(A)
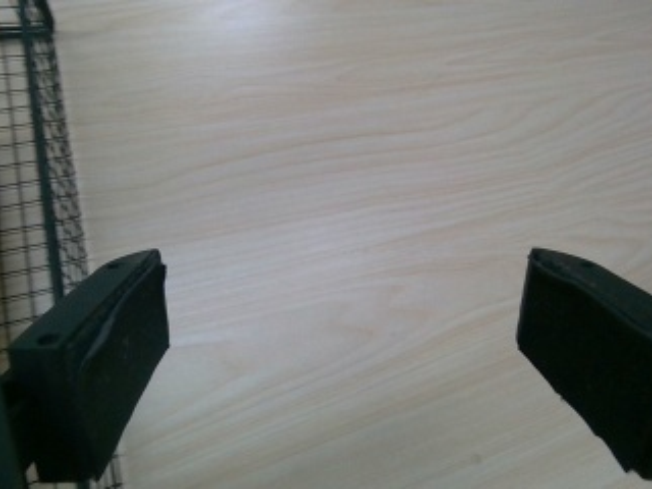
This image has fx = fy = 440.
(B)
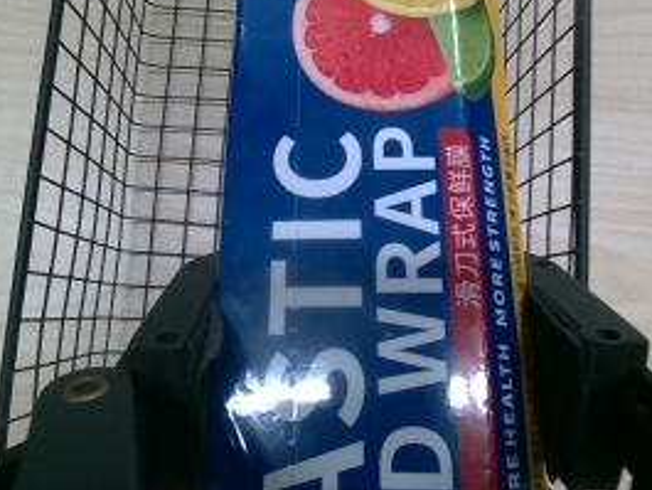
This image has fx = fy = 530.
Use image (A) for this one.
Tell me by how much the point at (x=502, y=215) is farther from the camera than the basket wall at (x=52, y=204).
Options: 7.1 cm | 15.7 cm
15.7 cm
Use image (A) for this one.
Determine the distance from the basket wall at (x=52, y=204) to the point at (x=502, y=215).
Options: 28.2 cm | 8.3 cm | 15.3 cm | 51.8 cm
28.2 cm
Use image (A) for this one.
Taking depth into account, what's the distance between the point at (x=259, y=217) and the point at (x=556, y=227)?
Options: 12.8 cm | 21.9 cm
21.9 cm
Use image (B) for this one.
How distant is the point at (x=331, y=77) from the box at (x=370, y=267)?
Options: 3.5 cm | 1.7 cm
3.5 cm
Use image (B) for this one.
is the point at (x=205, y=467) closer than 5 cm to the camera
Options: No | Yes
No
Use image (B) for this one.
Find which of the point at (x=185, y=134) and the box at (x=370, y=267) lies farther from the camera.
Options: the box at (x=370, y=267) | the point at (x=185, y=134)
the point at (x=185, y=134)
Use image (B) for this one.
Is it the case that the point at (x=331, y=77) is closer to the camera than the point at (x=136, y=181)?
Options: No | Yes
Yes
